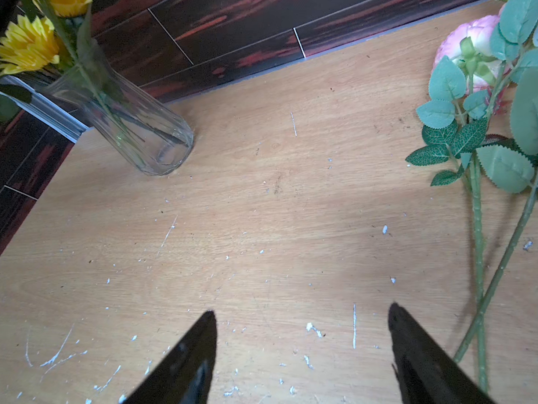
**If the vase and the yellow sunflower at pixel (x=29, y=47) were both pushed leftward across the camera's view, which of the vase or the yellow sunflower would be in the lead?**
the yellow sunflower

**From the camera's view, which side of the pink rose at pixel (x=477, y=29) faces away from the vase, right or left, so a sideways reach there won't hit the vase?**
right

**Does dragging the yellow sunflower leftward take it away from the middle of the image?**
yes

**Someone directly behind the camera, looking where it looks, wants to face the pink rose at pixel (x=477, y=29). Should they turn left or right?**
right

